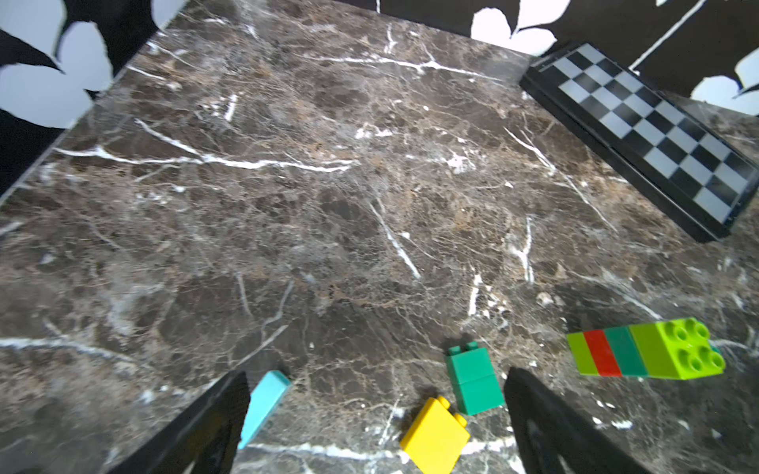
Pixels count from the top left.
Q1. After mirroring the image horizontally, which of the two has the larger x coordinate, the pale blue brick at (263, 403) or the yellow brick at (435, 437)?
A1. the pale blue brick

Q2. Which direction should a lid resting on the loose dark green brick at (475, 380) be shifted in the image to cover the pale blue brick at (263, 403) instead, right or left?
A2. left

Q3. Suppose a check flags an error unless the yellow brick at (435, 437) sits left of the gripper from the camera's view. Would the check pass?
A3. no

